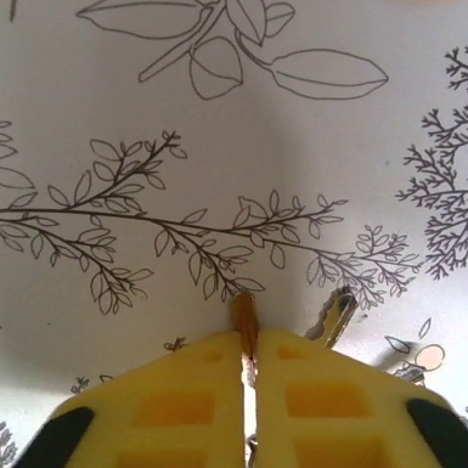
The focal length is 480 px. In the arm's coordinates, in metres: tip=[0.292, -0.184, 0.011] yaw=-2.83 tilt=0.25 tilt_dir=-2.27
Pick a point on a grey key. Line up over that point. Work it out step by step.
Grey key: pixel (333, 317)
Going straight down, the gripper lands at: (248, 348)
Gap right in the picture ≈ 0.017 m
Gap up in the picture ≈ 0.005 m
Picture right, in the arm's axes = (cos(yaw), sin(yaw)) = (cos(-2.83), sin(-2.83)) = (-0.952, -0.307)
Picture up, in the arm's axes = (-sin(yaw), cos(yaw)) = (0.307, -0.952)
Move = gap right × picture right + gap up × picture up = 0.017 × (-0.952, -0.307) + 0.005 × (0.307, -0.952) = (-0.015, -0.010) m
Goal = tip + move = (0.292, -0.184) + (-0.015, -0.010) = (0.277, -0.194) m
Distance to move = √((-0.015)² + (-0.010)²) = 0.018 m
Lined up already (within 0.02 m)? 0.018 < 0.02, so yes
